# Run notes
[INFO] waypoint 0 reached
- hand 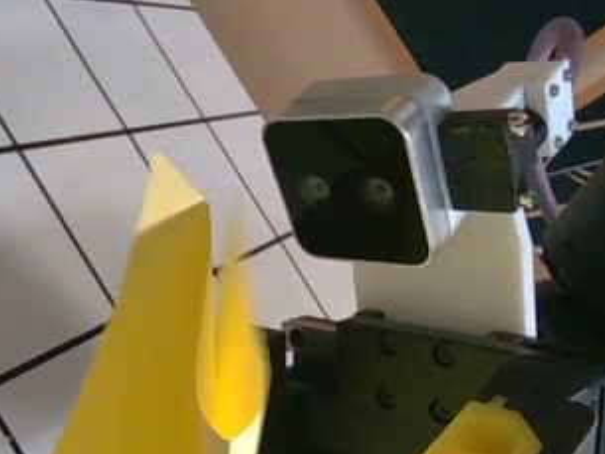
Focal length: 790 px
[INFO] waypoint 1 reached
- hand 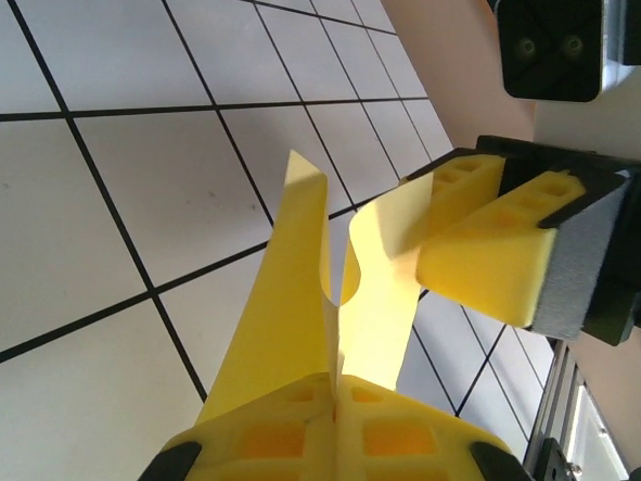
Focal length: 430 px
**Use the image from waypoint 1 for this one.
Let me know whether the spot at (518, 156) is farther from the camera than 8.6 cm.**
Yes.

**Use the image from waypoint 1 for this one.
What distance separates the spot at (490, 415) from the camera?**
It's about 41.0 cm away.

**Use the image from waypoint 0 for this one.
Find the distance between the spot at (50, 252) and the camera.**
About 36.2 cm from the camera.

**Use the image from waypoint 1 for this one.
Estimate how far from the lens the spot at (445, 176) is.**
I'd say 16.5 cm.

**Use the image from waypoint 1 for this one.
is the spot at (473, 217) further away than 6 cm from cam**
Yes.

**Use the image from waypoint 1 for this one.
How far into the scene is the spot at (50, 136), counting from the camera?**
20.6 cm from the camera.

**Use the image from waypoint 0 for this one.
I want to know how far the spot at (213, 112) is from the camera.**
Somewhere near 58.5 cm.

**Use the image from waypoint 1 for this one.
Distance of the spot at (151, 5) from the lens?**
Roughly 28.4 cm from the viewpoint.

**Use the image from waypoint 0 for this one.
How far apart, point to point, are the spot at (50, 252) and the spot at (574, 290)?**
That's roughly 23.6 cm.

